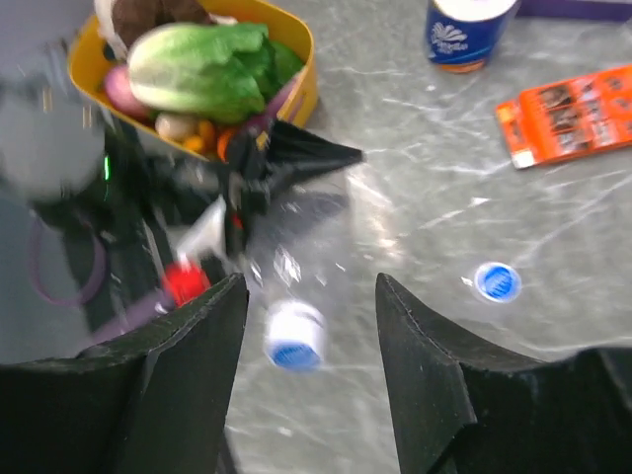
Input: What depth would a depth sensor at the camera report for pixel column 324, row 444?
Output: 47.6 centimeters
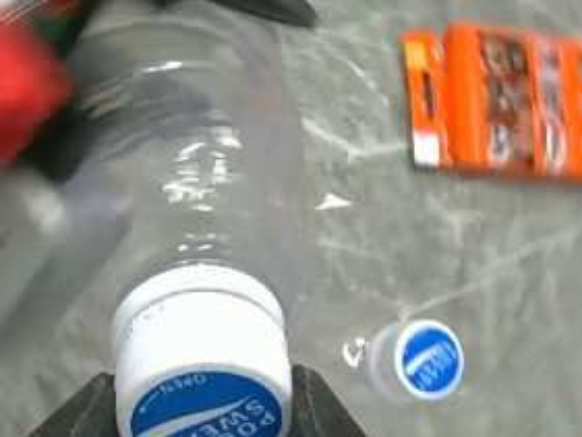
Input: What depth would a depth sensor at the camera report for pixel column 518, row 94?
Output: 58.8 centimeters
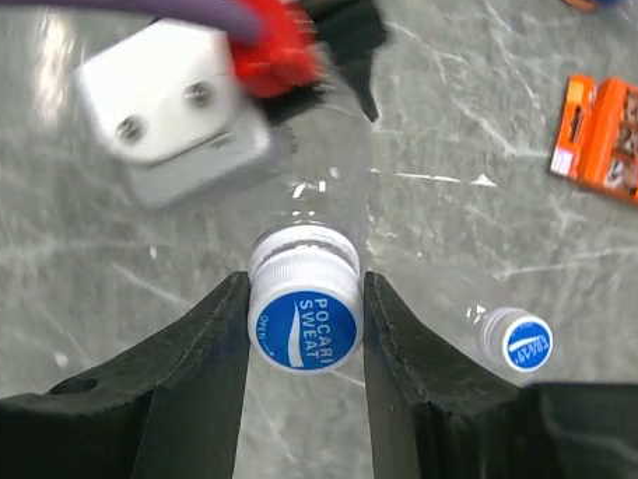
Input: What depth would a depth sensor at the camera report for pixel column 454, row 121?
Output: 48.8 centimeters
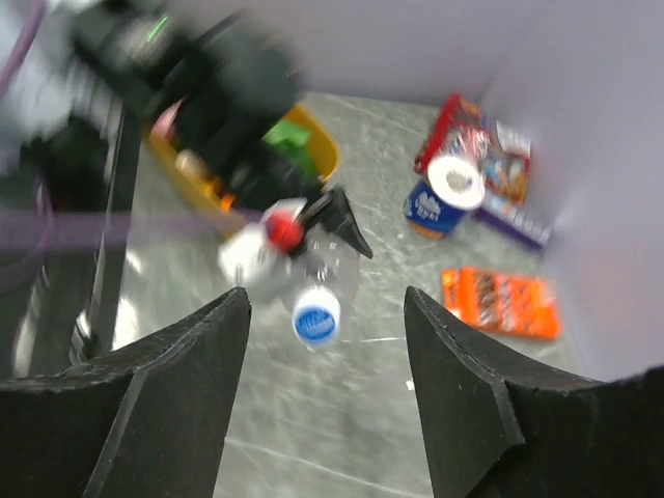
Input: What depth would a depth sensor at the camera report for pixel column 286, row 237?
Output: 24.3 centimeters
